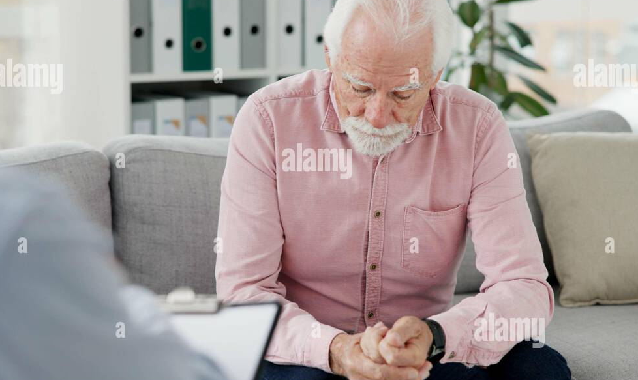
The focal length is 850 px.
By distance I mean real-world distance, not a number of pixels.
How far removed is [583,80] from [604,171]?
1291mm

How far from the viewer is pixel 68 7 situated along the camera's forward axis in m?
2.59

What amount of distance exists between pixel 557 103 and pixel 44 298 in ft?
8.90

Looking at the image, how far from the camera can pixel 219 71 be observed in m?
2.49

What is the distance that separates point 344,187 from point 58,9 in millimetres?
1524

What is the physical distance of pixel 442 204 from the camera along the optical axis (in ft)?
5.03

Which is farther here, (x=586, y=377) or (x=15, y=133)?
(x=15, y=133)

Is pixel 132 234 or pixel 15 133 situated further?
pixel 15 133

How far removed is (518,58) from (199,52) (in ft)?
3.50

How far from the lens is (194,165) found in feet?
5.96

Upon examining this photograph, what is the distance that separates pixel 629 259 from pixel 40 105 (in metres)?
1.89

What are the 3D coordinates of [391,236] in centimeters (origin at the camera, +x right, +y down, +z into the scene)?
(13, 8, 151)

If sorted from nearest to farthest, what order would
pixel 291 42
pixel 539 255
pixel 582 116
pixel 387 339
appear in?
pixel 387 339 → pixel 539 255 → pixel 582 116 → pixel 291 42

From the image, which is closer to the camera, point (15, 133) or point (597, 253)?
point (597, 253)

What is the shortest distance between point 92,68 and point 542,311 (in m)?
1.64

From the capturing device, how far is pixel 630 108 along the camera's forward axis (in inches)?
145

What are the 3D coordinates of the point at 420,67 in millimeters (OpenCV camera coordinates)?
(173, -210, 1447)

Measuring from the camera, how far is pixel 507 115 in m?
3.22

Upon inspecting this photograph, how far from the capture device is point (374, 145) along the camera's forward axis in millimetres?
1487

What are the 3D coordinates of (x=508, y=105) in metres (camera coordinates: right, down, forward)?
(0.64, -0.28, 2.86)

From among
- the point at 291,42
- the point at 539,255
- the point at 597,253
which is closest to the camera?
the point at 539,255

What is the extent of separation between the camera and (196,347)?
62 centimetres

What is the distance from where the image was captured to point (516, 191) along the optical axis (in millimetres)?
1519
